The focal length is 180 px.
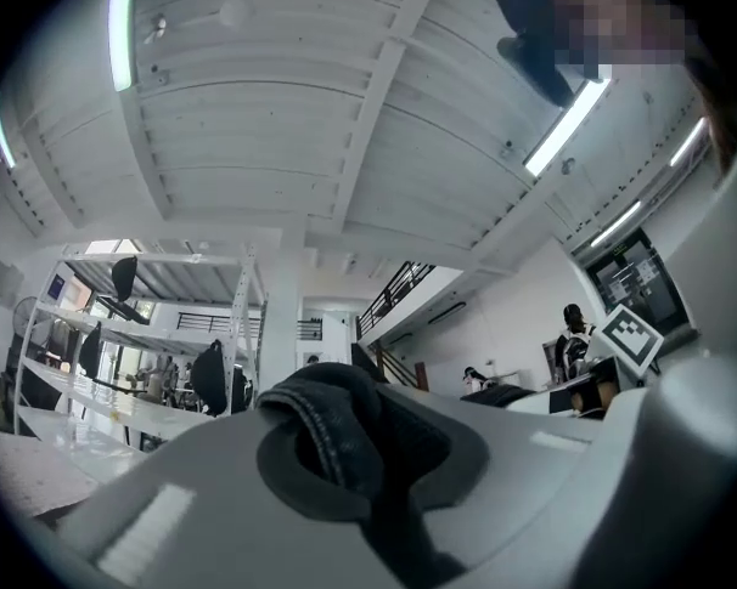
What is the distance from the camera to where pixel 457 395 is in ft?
12.708

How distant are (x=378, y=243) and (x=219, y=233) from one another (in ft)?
5.465

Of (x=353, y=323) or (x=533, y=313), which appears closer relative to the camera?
(x=533, y=313)

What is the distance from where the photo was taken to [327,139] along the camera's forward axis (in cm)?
115.6

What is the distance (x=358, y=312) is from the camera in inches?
313.35

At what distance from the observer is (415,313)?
4090 millimetres

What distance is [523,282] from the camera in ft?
9.209

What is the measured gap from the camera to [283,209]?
1678 mm

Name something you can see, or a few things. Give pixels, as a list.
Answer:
- garment (337, 432)

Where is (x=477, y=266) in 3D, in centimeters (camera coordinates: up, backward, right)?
(44.5, -262.2, 171.3)

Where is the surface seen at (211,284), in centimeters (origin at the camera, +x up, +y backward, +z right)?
(6.5, -94.6, -99.8)

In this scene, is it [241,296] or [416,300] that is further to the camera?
[416,300]

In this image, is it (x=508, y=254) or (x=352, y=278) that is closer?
(x=508, y=254)

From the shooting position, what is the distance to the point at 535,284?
2.574m

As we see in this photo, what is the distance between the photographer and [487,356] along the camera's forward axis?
3.369 m

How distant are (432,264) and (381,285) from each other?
5.091m

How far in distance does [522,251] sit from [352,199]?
304.4 centimetres

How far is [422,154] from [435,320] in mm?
3728
